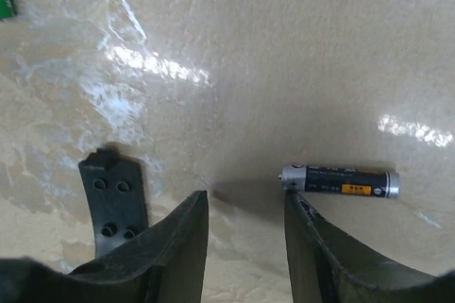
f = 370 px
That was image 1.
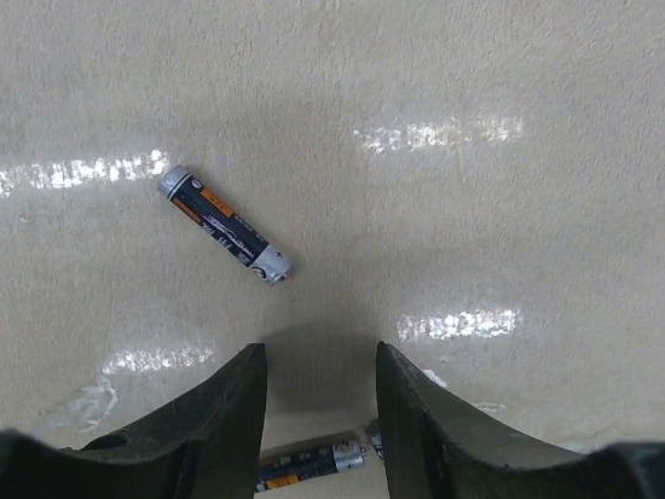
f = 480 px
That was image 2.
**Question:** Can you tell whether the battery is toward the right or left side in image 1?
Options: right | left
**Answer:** right

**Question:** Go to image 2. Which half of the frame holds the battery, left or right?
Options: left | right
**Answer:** left

